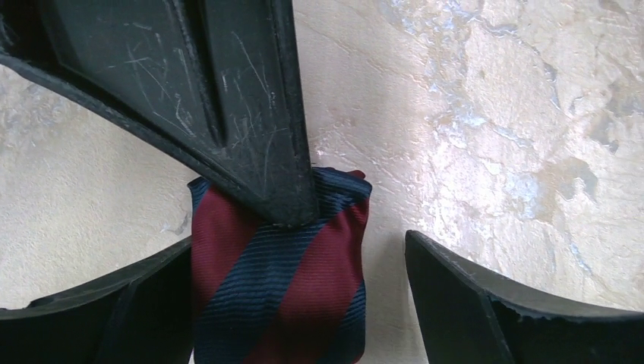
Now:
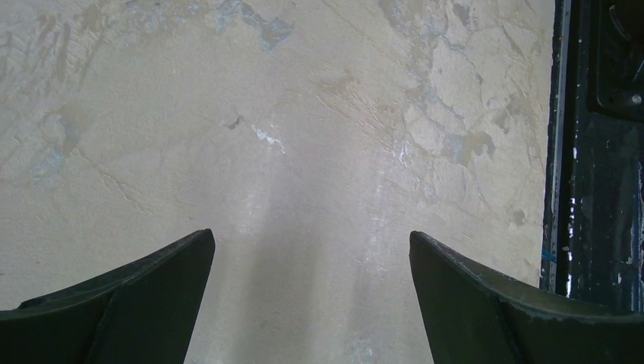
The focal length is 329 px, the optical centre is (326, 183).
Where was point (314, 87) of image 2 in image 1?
hidden
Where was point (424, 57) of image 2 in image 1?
[452, 58]
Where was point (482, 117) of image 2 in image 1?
[566, 132]
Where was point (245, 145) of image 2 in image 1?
hidden
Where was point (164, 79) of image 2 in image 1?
[84, 181]
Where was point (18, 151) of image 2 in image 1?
out of view
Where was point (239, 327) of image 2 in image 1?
out of view
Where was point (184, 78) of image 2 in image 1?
[109, 174]
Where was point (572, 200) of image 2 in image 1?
out of view
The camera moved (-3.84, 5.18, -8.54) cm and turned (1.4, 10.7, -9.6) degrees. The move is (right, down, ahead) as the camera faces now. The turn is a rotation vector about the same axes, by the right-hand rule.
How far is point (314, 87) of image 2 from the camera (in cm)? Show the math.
In image 1: hidden, so can't triangulate
Estimated depth ~ 24.7 cm
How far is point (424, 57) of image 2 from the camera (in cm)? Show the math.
In image 1: (452, 58)
Lens distortion: small
Without the rotation = (452, 58) rotated by (-1.4, -10.7, 9.6) degrees = (402, 90)
Parallax in y = 90 - 57 = 33 px
Pixels from centre = 90 - 183 = -93 px
Depth = (focal length * move down - pixels from centre * move ahead) / parallax = (329 * 5.18 - (-93) * (-8.54)) / 33 = (1704.22 - 794.22) / 33 = 910 / 33 = 27.6 cm
